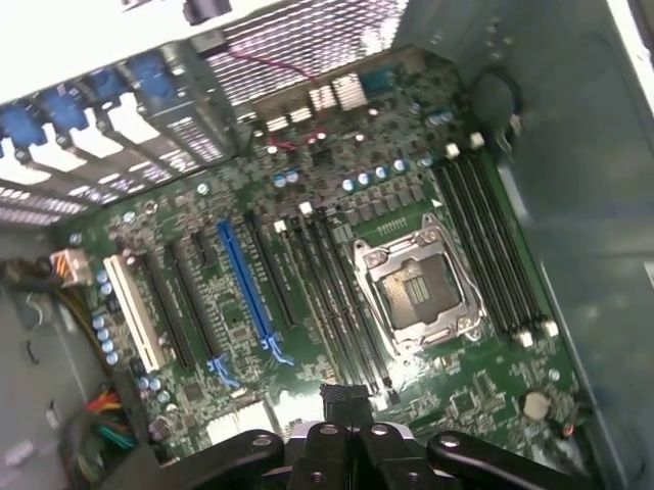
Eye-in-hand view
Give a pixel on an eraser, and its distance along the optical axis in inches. I can't see the eraser here.
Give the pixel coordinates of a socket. (x=418, y=291)
